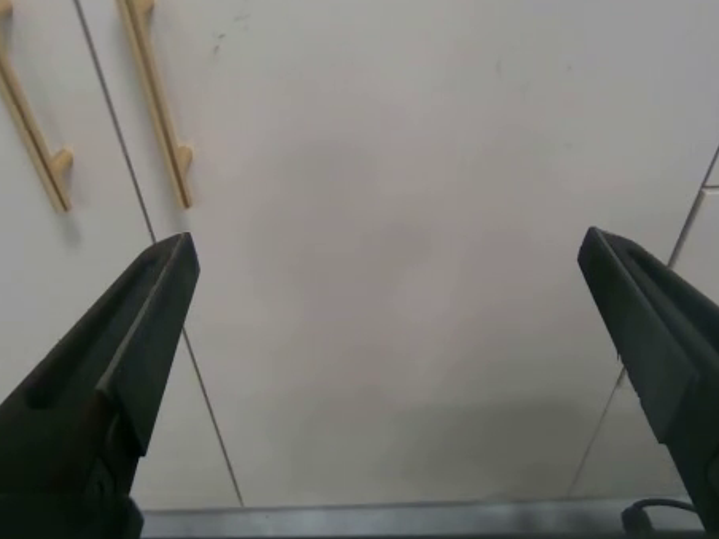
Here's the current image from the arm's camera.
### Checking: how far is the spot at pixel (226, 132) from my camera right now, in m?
about 0.304 metres

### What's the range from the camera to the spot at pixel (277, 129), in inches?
about 11.9 inches

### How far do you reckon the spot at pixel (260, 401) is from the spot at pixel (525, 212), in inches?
about 11.4 inches

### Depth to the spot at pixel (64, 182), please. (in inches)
about 12.8 inches

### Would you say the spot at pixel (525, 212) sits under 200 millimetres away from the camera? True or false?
false

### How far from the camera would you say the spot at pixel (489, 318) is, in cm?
about 40.6 centimetres

